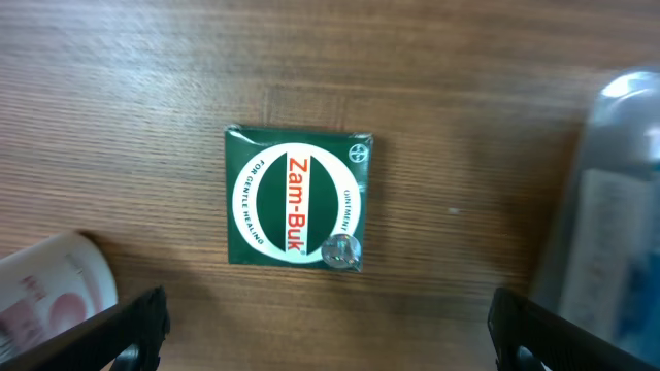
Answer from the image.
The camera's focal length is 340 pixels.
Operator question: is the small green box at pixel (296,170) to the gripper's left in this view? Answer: yes
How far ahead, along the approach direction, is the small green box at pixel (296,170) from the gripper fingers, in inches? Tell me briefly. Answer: Something like 2.4 inches.
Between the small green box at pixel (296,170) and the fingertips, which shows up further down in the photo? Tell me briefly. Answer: In the photo, the fingertips appear further down.
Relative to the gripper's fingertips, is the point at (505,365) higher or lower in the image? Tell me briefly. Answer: In the image, the point at (505,365) appears lower than the gripper's fingertips.
